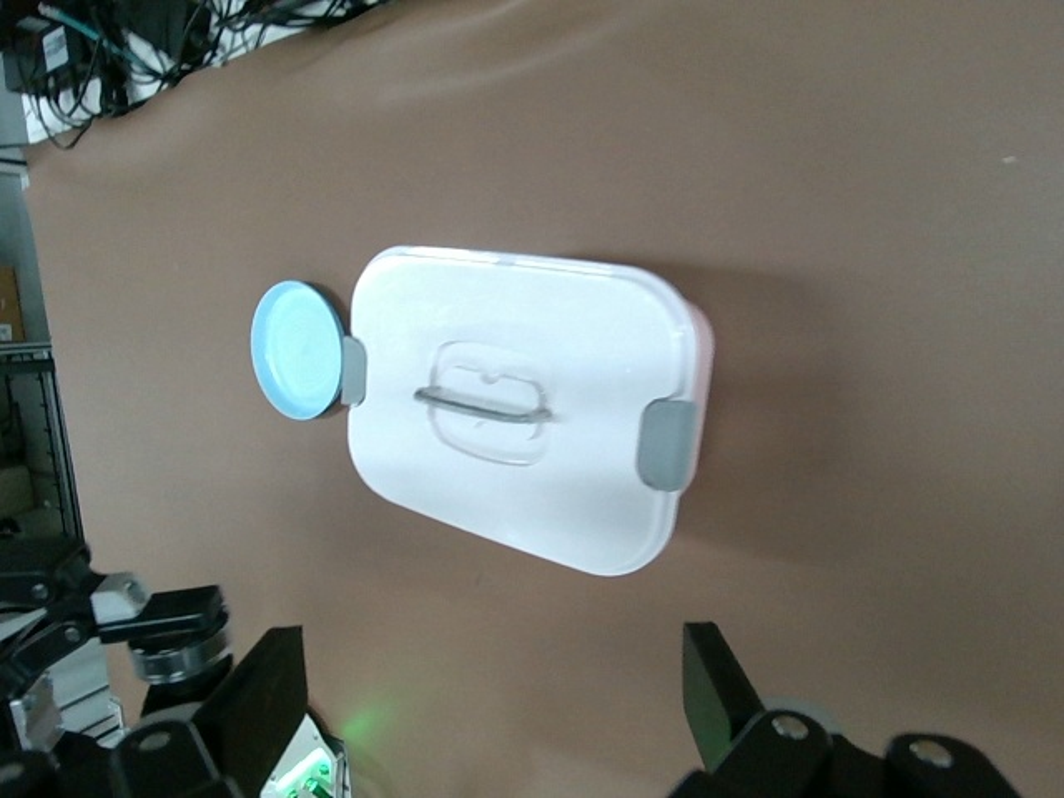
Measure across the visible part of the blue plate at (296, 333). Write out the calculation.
Real span ≈ 18.5 cm
Opposite edges: (297, 281), (297, 419)
Span in pixels = 419 − 281 = 138 px
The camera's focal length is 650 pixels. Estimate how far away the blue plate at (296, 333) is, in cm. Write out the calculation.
Depth = focal length × real span / span in pixels = 650 × 18.5 / 138 = 87.1 cm
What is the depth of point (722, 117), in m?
0.548
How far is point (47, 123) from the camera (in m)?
1.114
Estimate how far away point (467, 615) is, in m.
0.781
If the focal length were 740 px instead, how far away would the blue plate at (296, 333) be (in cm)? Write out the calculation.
Depth = focal length × real span / span in pixels = 740 × 18.5 / 138 = 99.2 cm
